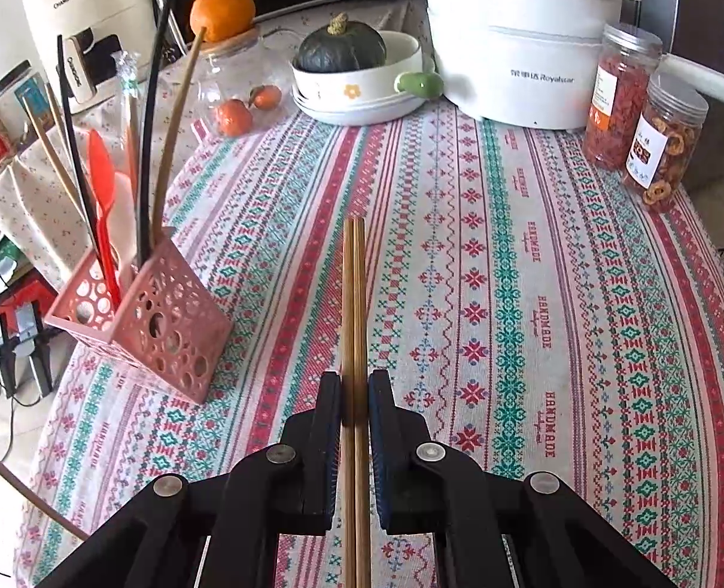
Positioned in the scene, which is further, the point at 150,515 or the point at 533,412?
the point at 533,412

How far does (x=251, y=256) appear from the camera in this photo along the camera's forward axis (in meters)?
0.296

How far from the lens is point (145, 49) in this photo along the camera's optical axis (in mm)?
433

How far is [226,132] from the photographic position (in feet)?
1.364

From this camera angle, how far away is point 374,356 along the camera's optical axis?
0.232 meters

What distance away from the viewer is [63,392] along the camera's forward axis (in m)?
0.242

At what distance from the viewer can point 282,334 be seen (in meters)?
0.252

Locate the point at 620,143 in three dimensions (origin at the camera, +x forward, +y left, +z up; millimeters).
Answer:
(265, -245, 141)

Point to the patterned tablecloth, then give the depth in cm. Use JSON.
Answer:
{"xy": [534, 286], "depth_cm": 24.1}

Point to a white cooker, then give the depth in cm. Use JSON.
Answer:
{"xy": [522, 46], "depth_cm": 25.6}

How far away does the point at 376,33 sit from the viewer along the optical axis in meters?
0.337

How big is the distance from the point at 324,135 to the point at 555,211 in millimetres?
259

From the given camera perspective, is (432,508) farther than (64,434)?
No

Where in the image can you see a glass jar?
(234,88)

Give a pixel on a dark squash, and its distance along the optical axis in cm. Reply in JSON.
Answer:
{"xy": [343, 46], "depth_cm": 32.6}

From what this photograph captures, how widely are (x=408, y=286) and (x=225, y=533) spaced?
21.9cm

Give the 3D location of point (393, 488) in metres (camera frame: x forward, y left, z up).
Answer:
(0.069, -0.007, -0.041)

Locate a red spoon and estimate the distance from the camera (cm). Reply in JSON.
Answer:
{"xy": [101, 202], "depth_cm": 14.6}

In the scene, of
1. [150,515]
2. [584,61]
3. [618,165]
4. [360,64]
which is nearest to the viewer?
[150,515]

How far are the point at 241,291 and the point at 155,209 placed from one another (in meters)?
0.117

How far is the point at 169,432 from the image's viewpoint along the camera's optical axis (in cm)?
21.8

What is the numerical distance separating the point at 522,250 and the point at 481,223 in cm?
4.1
